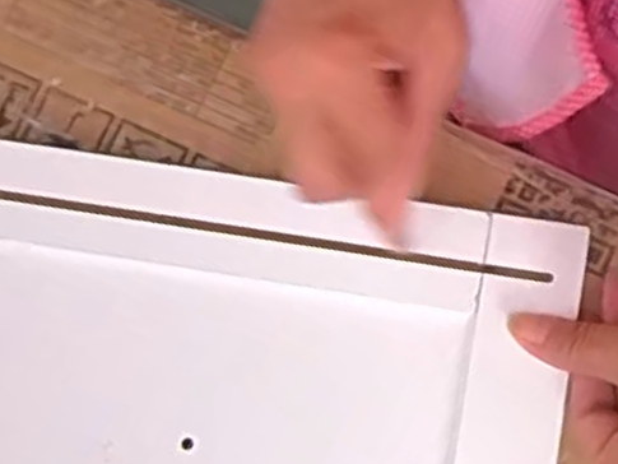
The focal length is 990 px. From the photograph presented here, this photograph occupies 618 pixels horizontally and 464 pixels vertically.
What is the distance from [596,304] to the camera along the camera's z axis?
15.05 inches

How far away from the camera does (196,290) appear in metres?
0.409

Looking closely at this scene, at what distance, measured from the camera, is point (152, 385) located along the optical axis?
0.406 m

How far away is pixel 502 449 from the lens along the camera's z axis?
0.377m

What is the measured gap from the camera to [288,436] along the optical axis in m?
0.397

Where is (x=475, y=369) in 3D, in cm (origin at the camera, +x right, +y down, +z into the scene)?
(6.6, 5.4, 38.5)

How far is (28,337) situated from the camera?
419mm

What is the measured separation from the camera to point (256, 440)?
39.8cm

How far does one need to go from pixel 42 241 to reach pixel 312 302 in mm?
115

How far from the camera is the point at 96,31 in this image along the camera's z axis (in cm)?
45.2

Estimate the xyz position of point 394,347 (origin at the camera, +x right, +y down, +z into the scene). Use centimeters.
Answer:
(3.4, 4.6, 39.5)

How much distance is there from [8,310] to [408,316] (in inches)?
6.41

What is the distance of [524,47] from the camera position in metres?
0.424

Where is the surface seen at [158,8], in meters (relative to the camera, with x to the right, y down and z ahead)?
(-0.064, -0.097, 0.451)

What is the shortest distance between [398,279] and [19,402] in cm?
15.9

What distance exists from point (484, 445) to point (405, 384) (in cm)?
3.9
